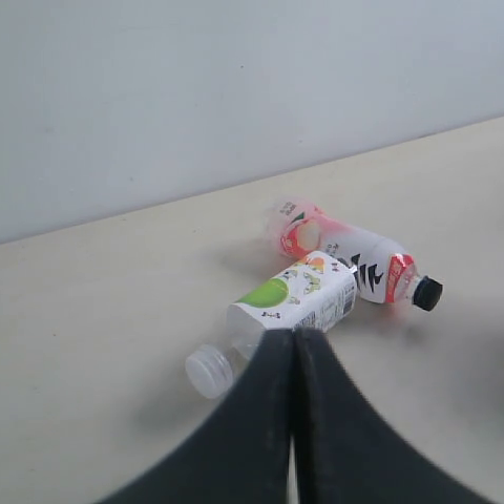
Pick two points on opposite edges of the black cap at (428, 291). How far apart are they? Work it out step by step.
Physical size ≈ 2.9 cm
Edges: (420, 306), (434, 281)
Apparent size = √((434 - 420)² + (306 - 281)²) = 29 px
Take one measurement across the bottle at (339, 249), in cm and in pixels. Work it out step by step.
Physical size ≈ 20.2 cm
Edges: (268, 214), (438, 299)
Apparent size = √((438 - 268)² + (299 - 214)²) = 190 px
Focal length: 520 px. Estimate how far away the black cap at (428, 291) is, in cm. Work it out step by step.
Distance = focal length · physical size / apparent size = 520 · 2.9 / 29 = 52.0 cm
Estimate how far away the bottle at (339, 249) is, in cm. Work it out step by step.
Distance = focal length · physical size / apparent size = 520 · 20.2 / 190 = 55.3 cm
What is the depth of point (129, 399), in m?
0.434
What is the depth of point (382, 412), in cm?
43.1
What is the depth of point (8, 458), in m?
0.389
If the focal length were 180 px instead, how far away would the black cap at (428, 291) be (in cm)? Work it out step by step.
Distance = focal length · physical size / apparent size = 180 · 2.9 / 29 = 18.0 cm
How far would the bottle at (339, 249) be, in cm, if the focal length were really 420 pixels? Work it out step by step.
Distance = focal length · physical size / apparent size = 420 · 20.2 / 190 = 44.7 cm
